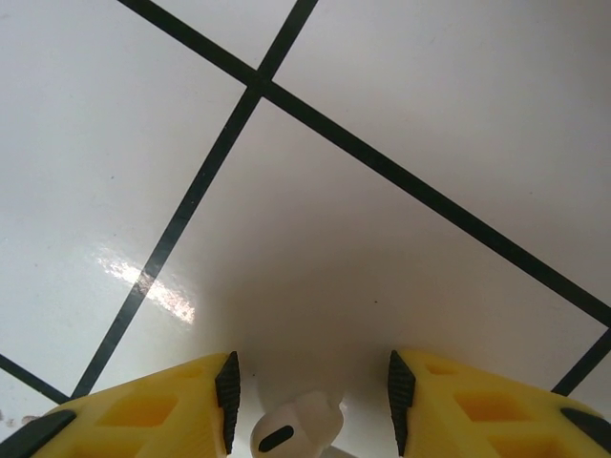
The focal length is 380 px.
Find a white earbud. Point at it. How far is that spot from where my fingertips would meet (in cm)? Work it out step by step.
Where the fingertips would meet: pixel (313, 372), depth ≈ 9.3 cm
White earbud: pixel (297, 430), depth ≈ 8.7 cm
Ahead = object depth − fingertip depth = 8.7 − 9.3 = -0.6 cm
Right of the fingertips ≈ -0.4 cm
Down from the fingertips ≈ 1.1 cm
Distance = √(ahead² + right² + down²) = √((-0.6)² + (-0.4)² + 1.1²) = 1.3 cm
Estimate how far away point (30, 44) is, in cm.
8.7
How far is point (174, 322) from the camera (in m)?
0.097
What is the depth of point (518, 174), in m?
0.082
